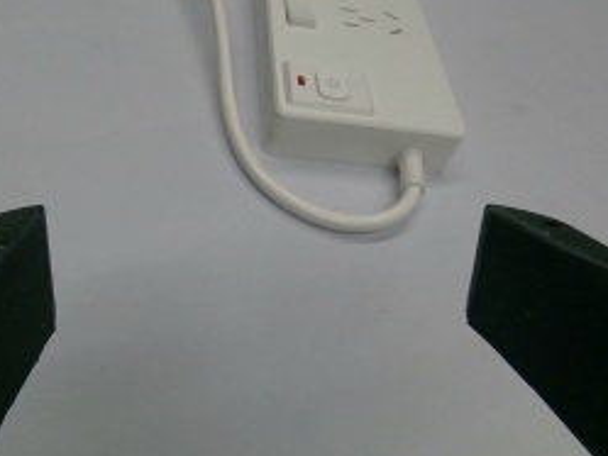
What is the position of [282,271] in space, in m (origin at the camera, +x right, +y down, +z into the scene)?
(-0.009, 0.017, 0.203)

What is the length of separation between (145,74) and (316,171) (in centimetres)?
9.4

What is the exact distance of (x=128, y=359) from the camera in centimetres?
16.7

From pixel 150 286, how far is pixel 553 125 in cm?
22.8

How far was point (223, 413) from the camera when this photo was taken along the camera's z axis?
166 mm

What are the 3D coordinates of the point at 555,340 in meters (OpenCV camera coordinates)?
(0.039, 0.018, 0.090)

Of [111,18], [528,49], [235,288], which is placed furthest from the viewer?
[528,49]

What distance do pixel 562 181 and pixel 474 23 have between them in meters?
0.121

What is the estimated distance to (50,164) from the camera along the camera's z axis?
20.1cm

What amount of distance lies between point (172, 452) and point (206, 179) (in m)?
0.109

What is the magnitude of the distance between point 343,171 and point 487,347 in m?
0.092

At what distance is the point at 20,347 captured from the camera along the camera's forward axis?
0.081 meters

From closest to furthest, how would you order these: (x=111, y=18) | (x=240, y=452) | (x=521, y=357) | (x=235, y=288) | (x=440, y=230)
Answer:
(x=521, y=357) → (x=240, y=452) → (x=235, y=288) → (x=440, y=230) → (x=111, y=18)

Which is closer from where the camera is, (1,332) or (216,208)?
(1,332)

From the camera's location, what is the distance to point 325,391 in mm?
181

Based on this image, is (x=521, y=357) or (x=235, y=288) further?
(x=235, y=288)

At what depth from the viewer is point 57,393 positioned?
0.154 m

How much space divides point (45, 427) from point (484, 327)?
126mm

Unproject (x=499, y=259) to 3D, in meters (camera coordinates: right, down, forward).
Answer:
(0.034, 0.006, 0.100)

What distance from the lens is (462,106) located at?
0.289 m

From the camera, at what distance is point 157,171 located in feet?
0.701

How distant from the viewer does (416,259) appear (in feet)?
0.736

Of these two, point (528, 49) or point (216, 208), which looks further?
point (528, 49)
